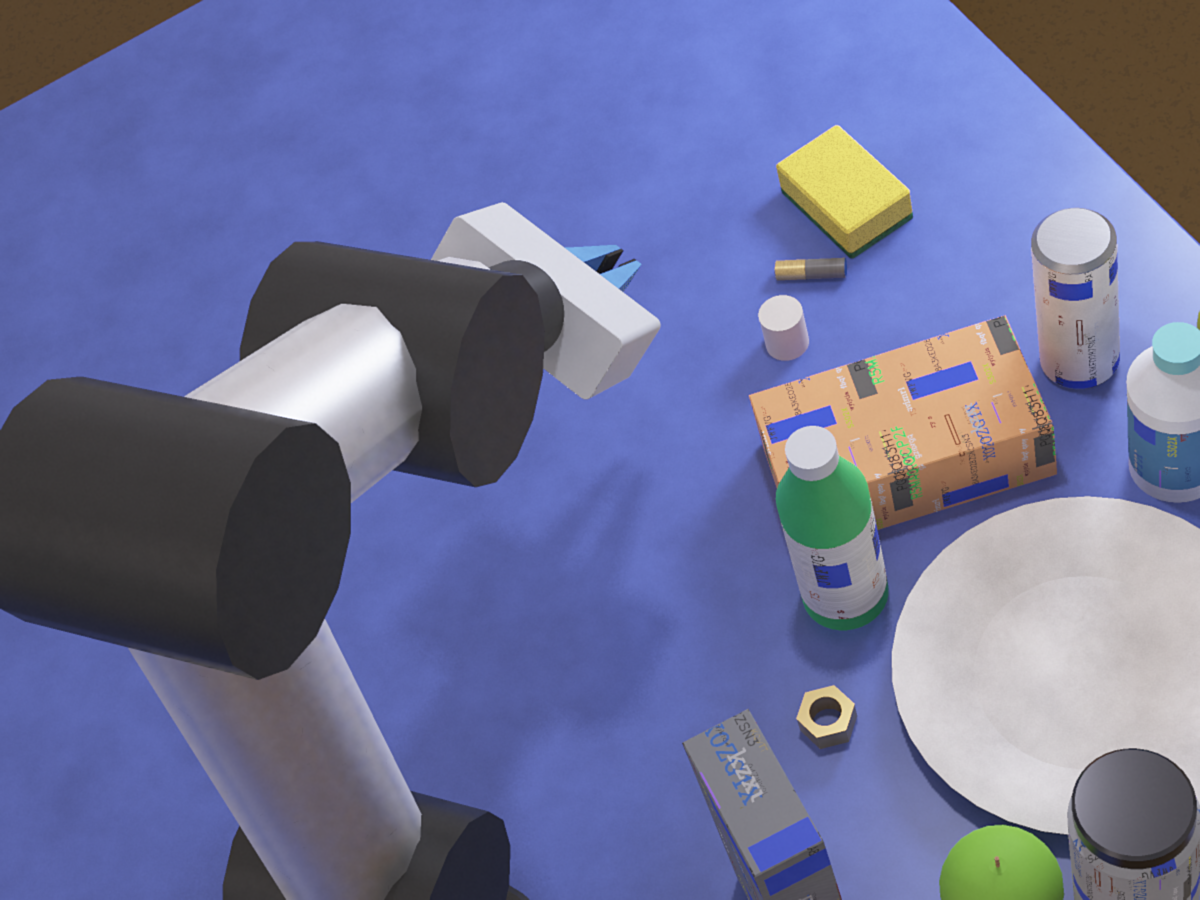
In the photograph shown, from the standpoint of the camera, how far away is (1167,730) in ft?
4.279

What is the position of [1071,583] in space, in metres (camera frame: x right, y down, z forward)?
(0.298, 0.084, 1.372)

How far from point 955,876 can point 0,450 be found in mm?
612

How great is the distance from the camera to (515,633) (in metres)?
1.444

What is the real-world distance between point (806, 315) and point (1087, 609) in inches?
12.16

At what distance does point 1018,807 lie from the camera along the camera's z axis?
1283 mm

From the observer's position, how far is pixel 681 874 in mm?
1324

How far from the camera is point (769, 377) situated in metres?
1.515

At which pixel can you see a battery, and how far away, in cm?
[810, 269], 154.4 cm

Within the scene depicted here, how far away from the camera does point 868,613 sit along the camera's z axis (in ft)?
4.537

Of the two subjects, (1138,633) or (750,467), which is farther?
(750,467)

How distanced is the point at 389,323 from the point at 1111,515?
556mm

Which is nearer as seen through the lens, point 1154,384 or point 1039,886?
point 1039,886

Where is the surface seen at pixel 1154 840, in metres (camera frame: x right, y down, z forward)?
(0.285, 0.200, 1.113)

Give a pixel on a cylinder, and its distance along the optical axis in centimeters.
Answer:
(783, 327), 149.3 centimeters

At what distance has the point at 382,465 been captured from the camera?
1006 millimetres

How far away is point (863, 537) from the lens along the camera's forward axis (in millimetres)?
1317

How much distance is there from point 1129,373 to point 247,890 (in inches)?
24.40

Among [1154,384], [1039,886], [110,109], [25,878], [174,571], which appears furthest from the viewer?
[110,109]
